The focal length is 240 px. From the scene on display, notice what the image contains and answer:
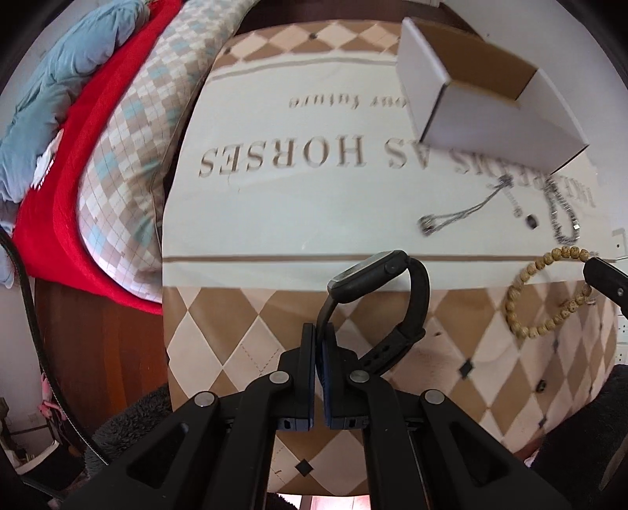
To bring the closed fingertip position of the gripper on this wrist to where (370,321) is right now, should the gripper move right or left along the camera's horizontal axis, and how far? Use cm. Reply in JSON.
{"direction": "right", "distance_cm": 3.7}

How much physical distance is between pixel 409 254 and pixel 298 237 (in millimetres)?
79

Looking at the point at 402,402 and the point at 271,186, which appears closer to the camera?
the point at 402,402

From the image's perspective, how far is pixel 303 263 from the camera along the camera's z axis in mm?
165

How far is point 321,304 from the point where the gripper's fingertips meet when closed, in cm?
3.0

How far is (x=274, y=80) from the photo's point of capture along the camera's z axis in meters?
0.198

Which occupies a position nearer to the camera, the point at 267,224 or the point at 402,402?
the point at 402,402

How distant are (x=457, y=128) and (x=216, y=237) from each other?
0.207 metres

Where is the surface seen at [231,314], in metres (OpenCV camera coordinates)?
(-0.061, 0.035, 0.164)

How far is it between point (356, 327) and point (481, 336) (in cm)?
10.0

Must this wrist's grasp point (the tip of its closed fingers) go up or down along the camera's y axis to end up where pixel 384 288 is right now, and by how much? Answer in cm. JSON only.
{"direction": "up", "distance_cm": 1.9}

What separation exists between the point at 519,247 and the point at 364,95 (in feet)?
0.651

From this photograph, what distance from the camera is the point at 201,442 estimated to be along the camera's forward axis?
4.7 centimetres

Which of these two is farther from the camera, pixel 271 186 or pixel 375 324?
pixel 271 186

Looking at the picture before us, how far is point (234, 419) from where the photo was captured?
0.063 metres

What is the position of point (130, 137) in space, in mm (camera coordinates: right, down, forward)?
(-231, -160, 202)

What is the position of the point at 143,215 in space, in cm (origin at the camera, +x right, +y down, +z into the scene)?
(-19.8, -5.8, 22.2)

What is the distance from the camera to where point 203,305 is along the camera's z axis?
167mm

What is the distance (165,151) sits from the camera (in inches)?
9.79

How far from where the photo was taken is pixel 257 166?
0.181m

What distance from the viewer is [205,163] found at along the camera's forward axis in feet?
0.612

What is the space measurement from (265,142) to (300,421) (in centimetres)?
19.9

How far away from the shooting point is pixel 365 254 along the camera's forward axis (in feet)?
0.533

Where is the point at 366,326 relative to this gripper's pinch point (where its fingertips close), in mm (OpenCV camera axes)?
(34, 5, 24)

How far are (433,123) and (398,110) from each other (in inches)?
2.14

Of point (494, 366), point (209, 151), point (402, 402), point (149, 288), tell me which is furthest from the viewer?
point (149, 288)

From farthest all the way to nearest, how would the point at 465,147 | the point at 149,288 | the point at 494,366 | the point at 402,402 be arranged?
1. the point at 149,288
2. the point at 465,147
3. the point at 494,366
4. the point at 402,402
